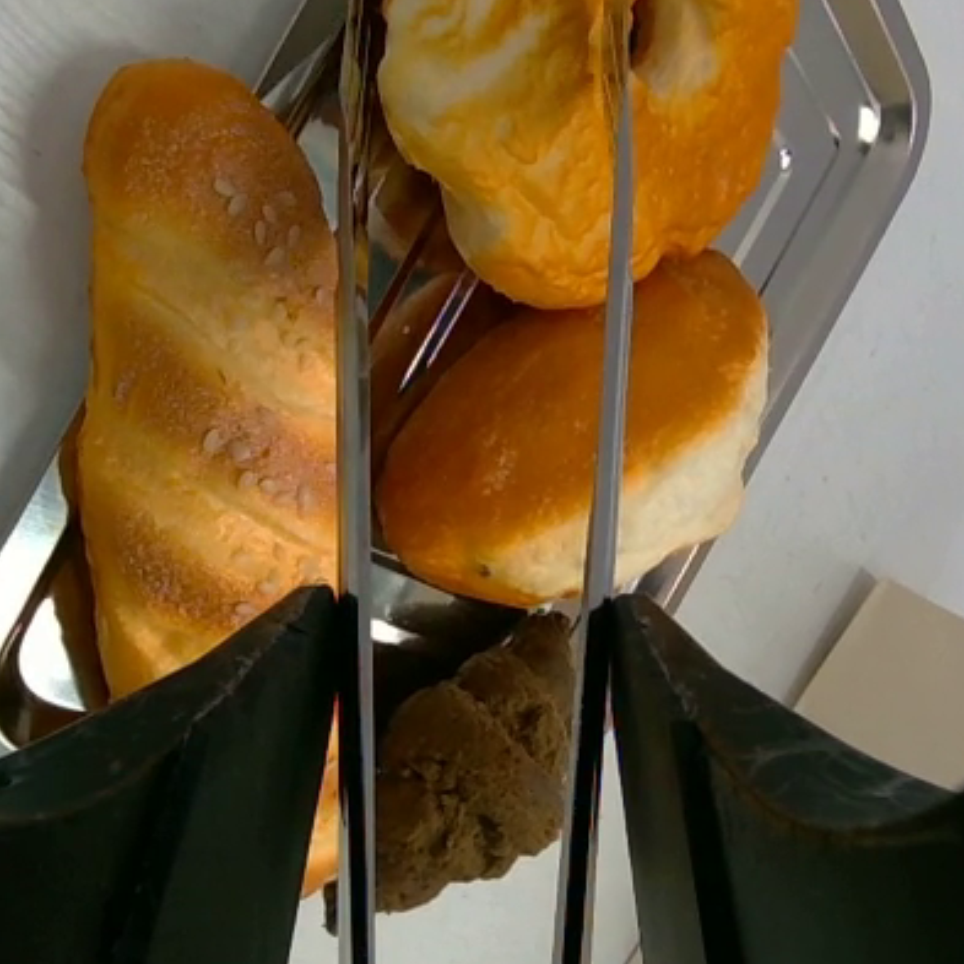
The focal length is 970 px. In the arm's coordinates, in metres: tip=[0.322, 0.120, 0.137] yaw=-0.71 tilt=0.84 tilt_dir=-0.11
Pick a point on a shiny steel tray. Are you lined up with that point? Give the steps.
Shiny steel tray: pixel (20, 668)
Where the gripper would land if lowered straight down: (242, 471)
Error right in the picture ≈ -0.042 m
Error up in the picture ≈ -0.054 m
Picture right, in the arm's axes = (cos(yaw), sin(yaw)) = (cos(-0.71), sin(-0.71)) = (0.758, -0.652)
Picture up, in the arm's axes = (-sin(yaw), cos(yaw)) = (0.652, 0.758)
Move = error right * picture right + error up * picture up = -0.042 * (0.758, -0.652) + (-0.054) * (0.652, 0.758) = (-0.067, -0.014) m
New position = tip + move = (0.322, 0.120) + (-0.067, -0.014) = (0.255, 0.106) m
Length of the move = sqrt((-0.067)^2 + (-0.014)^2) = 0.068 m
Lined up (within 0.02 m)? 0.068 >= 0.02, so no
